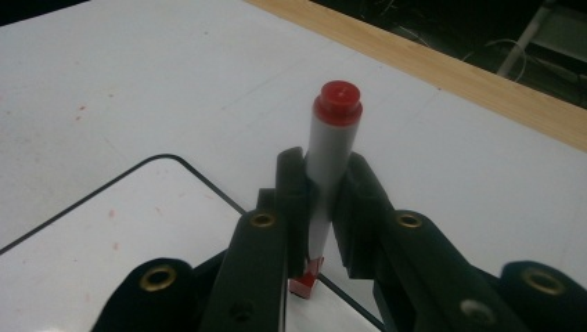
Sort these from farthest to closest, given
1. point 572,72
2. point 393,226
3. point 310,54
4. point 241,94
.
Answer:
point 572,72 → point 310,54 → point 241,94 → point 393,226

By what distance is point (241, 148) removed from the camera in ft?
0.718

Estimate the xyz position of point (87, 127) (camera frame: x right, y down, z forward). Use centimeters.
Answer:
(-15.7, -2.9, 22.8)

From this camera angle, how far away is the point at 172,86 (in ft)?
0.864

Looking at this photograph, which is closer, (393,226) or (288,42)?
(393,226)

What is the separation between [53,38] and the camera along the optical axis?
30.9 centimetres

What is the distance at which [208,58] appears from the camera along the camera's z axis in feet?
0.958

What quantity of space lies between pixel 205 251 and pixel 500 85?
0.327m

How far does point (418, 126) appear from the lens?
239mm

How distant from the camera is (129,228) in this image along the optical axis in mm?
172

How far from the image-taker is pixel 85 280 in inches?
6.04

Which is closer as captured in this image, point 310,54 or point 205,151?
point 205,151

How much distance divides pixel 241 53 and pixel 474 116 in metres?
0.221

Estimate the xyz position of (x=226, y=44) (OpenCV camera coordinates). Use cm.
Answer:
(-6.9, -12.5, 31.0)

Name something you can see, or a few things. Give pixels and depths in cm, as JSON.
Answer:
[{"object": "red marker", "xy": [326, 172], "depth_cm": 8.4}]

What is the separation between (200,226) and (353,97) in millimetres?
135

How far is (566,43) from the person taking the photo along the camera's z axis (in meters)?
1.129

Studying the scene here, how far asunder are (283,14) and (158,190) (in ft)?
0.994
